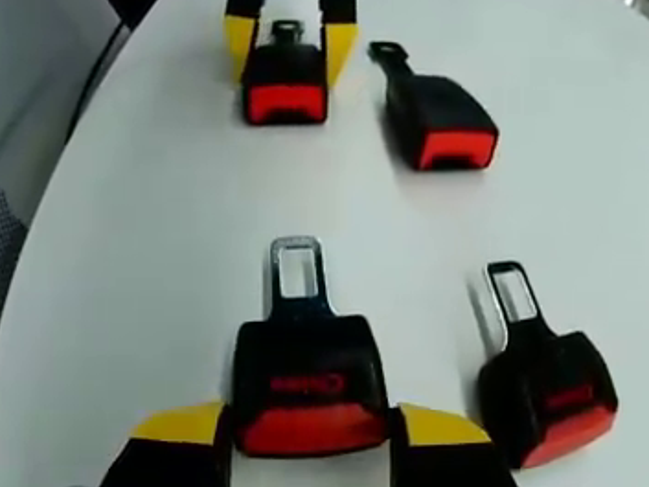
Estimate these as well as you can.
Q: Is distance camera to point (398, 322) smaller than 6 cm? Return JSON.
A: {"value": false}
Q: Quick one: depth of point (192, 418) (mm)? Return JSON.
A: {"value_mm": 92}
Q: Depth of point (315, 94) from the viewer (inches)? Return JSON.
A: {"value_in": 8.4}
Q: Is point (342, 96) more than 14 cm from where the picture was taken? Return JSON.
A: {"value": true}
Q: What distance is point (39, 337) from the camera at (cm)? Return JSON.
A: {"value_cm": 13.8}
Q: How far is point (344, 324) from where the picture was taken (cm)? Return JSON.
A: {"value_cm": 12.8}
